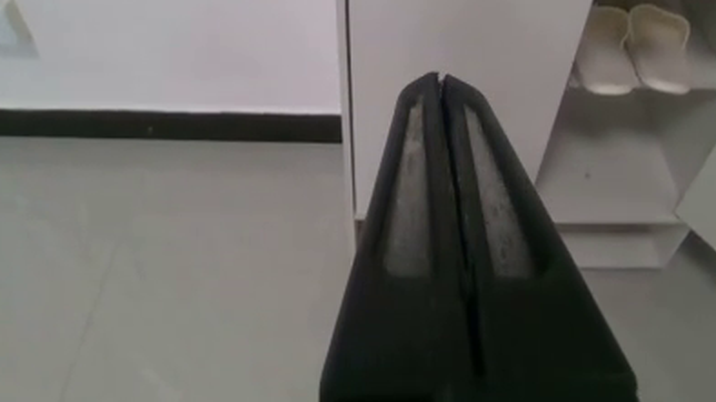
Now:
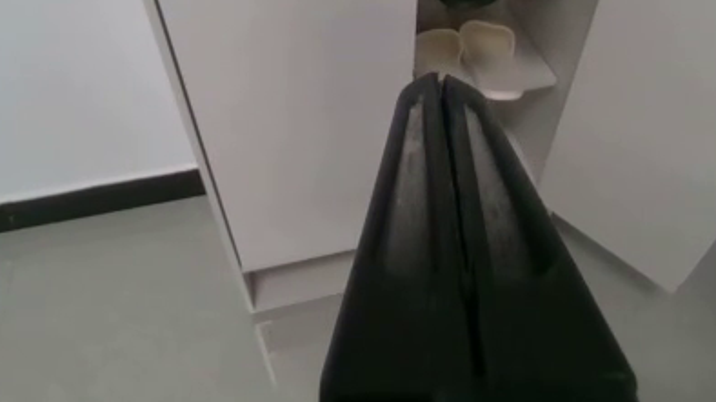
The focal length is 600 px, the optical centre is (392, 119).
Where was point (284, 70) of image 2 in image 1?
[454, 4]
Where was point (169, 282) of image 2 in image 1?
[281, 218]
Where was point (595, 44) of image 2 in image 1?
out of view
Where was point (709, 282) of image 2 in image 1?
out of view
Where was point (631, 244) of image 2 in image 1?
out of view
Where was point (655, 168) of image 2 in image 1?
out of view
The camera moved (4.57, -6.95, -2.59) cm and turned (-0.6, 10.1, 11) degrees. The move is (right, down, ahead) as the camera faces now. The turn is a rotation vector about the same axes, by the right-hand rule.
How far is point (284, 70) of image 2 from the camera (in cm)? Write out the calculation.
Match in image 1: (454, 4)
Lens distortion: small
With the camera's turn undone = (454, 4) rotated by (0.6, -10.1, -11) degrees = (325, -2)
Parallax in y = -2 − 70 = -72 px
Pixels from centre = -2 − 119 = -121 px
Depth = (focal length × move down − pixels from centre × move ahead) / parallax = (600 × (-6.95) − (-121) × (-2.59)) / (-72) = (-4170 − 313.39) / (-72) = -4483.39 / (-72) = 62.3 cm
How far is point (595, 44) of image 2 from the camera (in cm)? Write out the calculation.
Match in image 1: out of view, so can't triangulate
Depth by eye ≈ 74.3 cm
